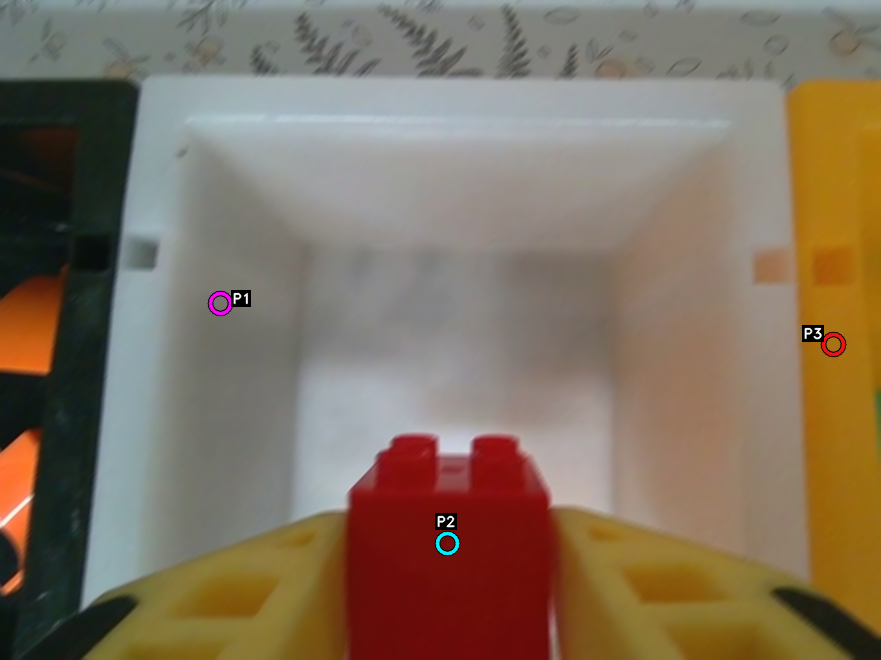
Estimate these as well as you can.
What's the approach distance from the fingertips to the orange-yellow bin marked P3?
roughly 1cm
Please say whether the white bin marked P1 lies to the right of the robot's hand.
nope
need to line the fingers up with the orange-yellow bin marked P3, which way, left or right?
right
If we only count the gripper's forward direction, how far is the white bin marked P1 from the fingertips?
roughly 4cm
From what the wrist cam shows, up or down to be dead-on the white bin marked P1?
up
